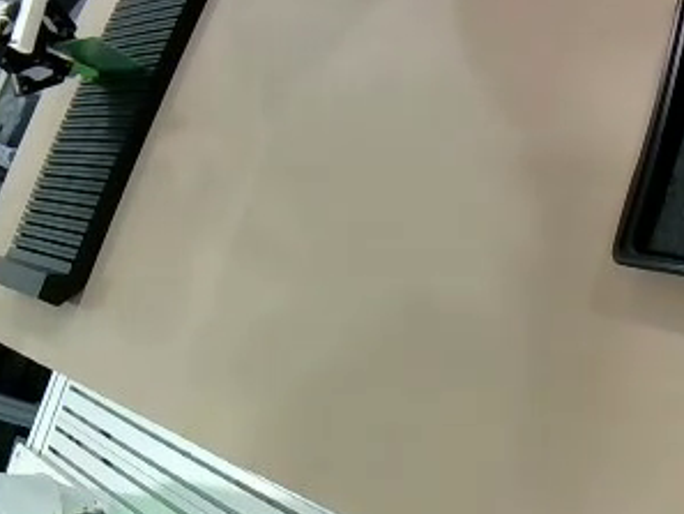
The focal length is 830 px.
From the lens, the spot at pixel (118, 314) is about eighty-one centimetres away.
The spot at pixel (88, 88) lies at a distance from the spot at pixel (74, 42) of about ten centimetres.
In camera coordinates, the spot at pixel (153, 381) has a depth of seventy-three centimetres.
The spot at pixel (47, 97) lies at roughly one hundred twelve centimetres from the camera.
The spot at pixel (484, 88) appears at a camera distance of sixty-one centimetres.
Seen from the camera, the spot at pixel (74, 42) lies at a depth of ninety-one centimetres.
